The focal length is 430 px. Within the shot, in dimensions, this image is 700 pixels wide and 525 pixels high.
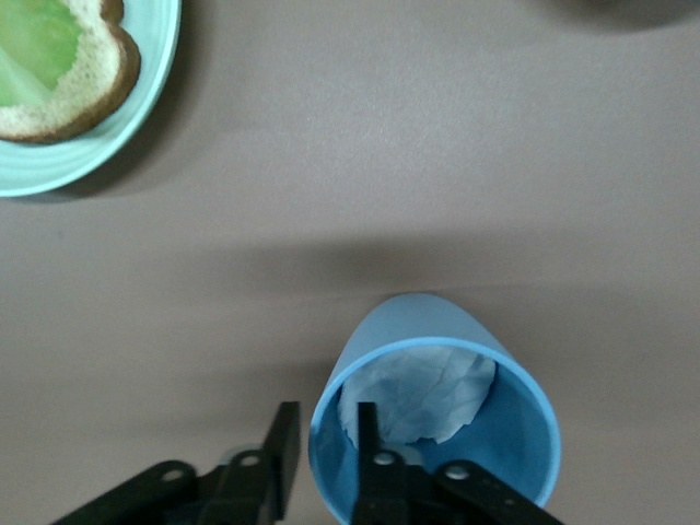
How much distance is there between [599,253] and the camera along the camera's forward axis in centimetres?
21.7

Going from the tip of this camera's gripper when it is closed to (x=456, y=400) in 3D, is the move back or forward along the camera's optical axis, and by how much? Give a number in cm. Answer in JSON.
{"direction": "forward", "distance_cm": 2.1}

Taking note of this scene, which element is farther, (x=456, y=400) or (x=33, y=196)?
(x=33, y=196)

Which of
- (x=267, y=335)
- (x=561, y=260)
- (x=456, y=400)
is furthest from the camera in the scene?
(x=267, y=335)

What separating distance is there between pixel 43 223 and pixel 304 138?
157mm

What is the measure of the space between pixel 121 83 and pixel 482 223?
0.192m

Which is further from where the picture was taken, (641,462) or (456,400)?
(641,462)

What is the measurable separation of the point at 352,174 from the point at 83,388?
0.207 metres

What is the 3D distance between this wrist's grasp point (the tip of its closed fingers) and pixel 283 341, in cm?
8.3

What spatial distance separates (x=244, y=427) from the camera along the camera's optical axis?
0.826ft

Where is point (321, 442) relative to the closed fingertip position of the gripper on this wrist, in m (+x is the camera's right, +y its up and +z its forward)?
(-0.001, 0.002, -0.018)

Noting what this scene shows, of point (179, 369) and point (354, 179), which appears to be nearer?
point (354, 179)

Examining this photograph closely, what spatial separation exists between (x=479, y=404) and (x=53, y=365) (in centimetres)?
24.7

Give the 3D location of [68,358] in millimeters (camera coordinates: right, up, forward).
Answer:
(-171, -55, 252)

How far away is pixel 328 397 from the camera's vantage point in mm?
133

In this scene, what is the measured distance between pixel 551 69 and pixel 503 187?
0.195 ft

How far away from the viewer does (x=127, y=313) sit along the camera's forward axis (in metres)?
0.243

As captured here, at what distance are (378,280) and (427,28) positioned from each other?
0.127 m

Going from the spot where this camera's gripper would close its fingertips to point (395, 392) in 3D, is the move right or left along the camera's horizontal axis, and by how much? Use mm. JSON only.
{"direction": "right", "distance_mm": 28}

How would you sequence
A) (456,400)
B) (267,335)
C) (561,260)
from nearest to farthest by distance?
(456,400) < (561,260) < (267,335)

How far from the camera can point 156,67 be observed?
20.5 cm

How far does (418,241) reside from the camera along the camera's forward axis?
22.3 centimetres

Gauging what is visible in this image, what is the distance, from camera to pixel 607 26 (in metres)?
0.197

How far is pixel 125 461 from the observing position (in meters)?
0.263

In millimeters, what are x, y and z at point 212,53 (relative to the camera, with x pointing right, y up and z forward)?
(-71, 108, 213)

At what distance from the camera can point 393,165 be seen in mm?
217

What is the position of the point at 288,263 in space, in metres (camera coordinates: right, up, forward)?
(-0.035, 0.002, 0.231)
